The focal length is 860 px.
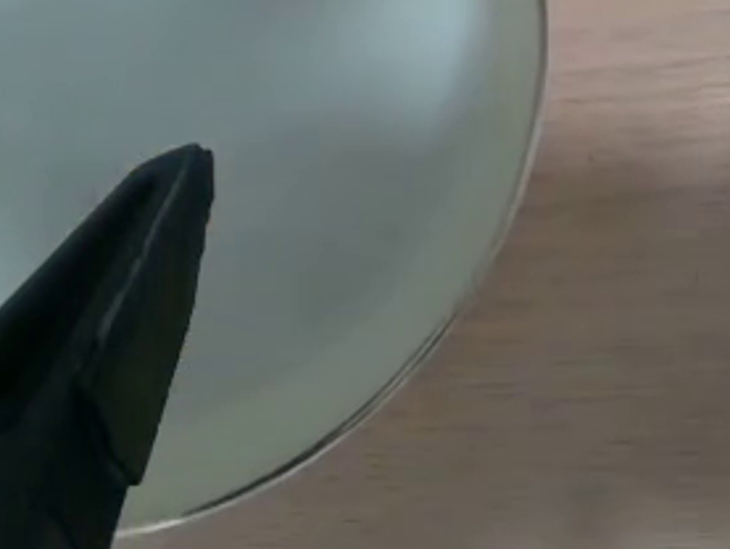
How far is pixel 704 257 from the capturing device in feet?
0.454

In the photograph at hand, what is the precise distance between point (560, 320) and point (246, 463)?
55 mm

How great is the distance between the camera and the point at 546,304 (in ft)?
0.471

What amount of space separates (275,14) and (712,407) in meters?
0.106

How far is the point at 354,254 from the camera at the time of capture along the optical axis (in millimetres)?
154

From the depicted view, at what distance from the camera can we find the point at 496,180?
0.146 m

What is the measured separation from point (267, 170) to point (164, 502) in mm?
60

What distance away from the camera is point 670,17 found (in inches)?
5.87

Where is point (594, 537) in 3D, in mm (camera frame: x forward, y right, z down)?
(135, 36, 41)

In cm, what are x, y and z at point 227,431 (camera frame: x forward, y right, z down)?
(14.8, -2.2, 2.5)

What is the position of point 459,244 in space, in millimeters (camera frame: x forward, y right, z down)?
(148, 17, -5)

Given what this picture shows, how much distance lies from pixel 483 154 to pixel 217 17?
6.0 centimetres

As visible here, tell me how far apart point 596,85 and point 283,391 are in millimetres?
77

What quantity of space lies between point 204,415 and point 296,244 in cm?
3.3

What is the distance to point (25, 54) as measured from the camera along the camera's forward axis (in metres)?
0.177

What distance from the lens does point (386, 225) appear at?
0.154 meters

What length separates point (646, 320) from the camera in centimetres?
13.9

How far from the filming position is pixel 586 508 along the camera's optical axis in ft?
0.447
